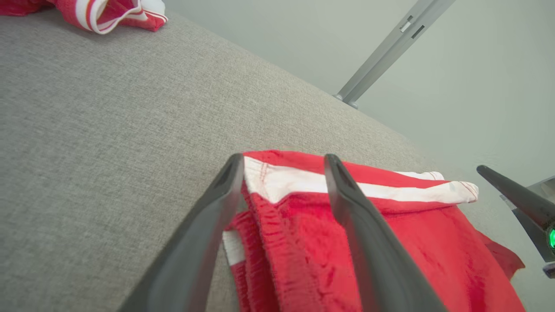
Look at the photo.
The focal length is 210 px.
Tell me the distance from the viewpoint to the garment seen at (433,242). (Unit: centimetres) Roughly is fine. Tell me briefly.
In this image, the depth of the garment seen at (433,242) is roughly 21 centimeters.
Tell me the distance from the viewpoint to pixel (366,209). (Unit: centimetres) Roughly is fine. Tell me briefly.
In this image, the depth of pixel (366,209) is roughly 7 centimeters.
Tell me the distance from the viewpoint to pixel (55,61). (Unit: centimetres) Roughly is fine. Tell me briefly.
In this image, the depth of pixel (55,61) is roughly 14 centimeters.
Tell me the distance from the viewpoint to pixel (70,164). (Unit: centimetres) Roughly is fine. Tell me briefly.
In this image, the depth of pixel (70,164) is roughly 11 centimeters.
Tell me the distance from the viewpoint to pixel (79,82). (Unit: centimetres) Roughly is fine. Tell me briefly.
In this image, the depth of pixel (79,82) is roughly 14 centimeters.
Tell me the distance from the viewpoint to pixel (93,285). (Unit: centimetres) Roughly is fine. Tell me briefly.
In this image, the depth of pixel (93,285) is roughly 9 centimeters.
